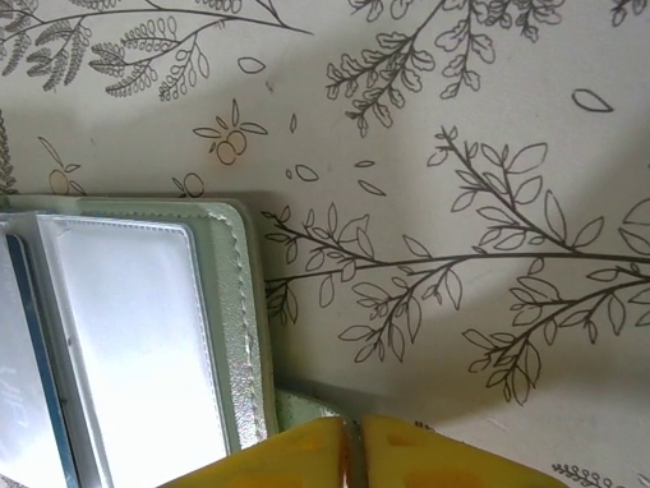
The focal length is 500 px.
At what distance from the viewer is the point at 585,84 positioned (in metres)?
0.068

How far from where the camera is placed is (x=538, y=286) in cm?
7.8

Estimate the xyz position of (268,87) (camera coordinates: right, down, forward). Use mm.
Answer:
(-11, -30, 97)

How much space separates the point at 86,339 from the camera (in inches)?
5.45

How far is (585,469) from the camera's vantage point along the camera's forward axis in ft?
0.266

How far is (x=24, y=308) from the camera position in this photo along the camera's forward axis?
5.60 inches

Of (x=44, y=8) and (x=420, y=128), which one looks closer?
(x=420, y=128)

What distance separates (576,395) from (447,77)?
0.056m

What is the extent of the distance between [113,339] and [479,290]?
96mm

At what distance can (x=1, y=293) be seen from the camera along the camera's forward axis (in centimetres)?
14.7

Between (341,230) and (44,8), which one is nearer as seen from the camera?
(341,230)

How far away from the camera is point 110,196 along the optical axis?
13.0 cm

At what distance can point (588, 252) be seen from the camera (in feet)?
0.240

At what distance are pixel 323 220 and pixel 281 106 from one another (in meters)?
0.023

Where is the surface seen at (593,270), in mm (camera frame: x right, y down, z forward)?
(41, 4, 73)

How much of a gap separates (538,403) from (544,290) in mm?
20

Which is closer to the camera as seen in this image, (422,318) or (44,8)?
(422,318)
